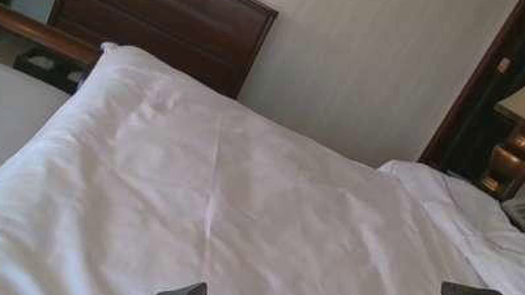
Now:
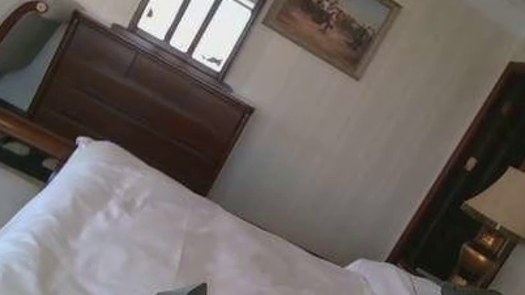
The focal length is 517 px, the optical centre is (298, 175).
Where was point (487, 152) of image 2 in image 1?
[523, 50]
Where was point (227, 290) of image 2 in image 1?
[263, 185]
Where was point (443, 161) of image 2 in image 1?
[474, 62]
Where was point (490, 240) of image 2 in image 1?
[523, 141]
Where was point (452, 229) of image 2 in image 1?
[484, 129]
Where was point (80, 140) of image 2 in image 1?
[105, 45]
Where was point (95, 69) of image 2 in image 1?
out of view
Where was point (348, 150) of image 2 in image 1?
[375, 54]
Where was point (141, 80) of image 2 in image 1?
out of view
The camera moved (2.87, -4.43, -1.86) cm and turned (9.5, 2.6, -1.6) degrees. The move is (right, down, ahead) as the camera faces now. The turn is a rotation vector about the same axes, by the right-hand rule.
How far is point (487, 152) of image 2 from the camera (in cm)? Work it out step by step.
Match in image 1: (523, 50)
Lens distortion: small
With the camera's turn undone = (523, 50) rotated by (-9.5, -2.6, 1.6) degrees = (493, 145)
Shift in y = 145 - 152 = -7 px, too small to triangulate
Depth ≈ 381.9 cm
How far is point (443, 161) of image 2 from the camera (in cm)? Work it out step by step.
Match in image 1: (474, 62)
Lens distortion: small
With the camera's turn undone = (474, 62) rotated by (-9.5, -2.6, 1.6) degrees = (447, 155)
Shift in y = 155 - 161 = -6 px, too small to triangulate
Depth ≈ 393.4 cm
